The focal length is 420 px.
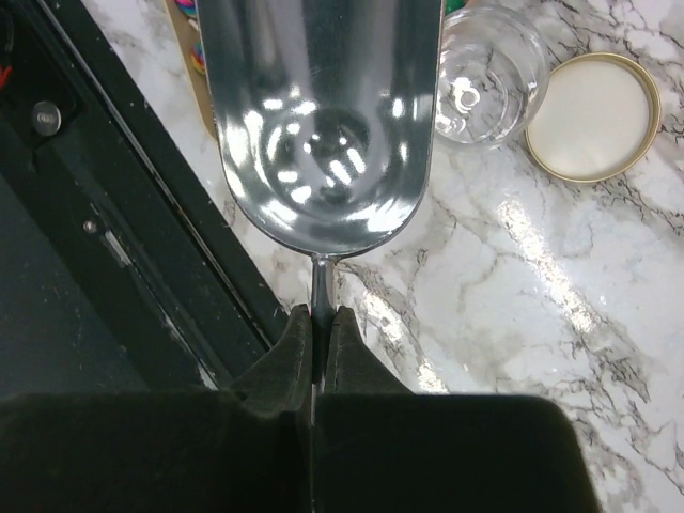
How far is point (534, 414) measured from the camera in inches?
1.31

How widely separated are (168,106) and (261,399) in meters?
0.35

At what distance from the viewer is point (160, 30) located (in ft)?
1.13

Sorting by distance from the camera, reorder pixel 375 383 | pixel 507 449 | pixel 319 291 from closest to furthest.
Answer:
1. pixel 507 449
2. pixel 375 383
3. pixel 319 291

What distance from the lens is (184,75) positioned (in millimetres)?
347

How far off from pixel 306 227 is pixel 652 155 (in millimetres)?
288

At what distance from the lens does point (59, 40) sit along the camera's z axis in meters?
0.37

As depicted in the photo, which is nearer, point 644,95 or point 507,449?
point 507,449

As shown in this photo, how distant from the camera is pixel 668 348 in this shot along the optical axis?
309 millimetres

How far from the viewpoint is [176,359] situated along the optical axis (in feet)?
1.27

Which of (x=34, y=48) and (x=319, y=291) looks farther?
(x=34, y=48)

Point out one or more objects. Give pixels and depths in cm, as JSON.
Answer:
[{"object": "scoop", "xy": [321, 118], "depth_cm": 11.8}]

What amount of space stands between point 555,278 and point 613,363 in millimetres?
80

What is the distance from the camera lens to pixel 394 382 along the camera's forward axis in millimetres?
82

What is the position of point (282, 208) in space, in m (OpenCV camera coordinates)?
(-0.018, -0.015, 0.124)

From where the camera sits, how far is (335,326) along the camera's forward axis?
0.389 feet

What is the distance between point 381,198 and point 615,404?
0.31m

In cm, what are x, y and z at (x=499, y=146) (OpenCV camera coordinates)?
(11.5, -8.3, 30.9)
